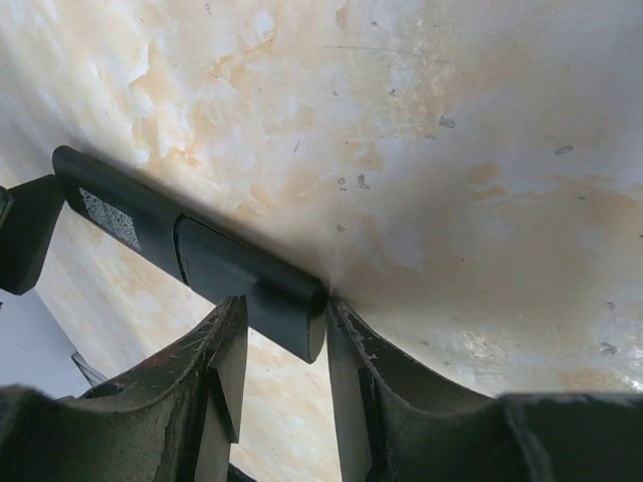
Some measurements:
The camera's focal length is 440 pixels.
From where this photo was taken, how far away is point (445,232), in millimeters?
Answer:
107 mm.
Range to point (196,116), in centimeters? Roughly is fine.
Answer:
14 cm.
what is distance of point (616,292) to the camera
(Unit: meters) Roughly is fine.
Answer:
0.09 m.
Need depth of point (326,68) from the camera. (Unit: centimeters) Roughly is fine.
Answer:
10 cm.
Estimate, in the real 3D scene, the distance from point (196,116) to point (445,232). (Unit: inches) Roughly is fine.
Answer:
3 in.
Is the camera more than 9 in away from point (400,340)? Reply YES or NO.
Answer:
NO.
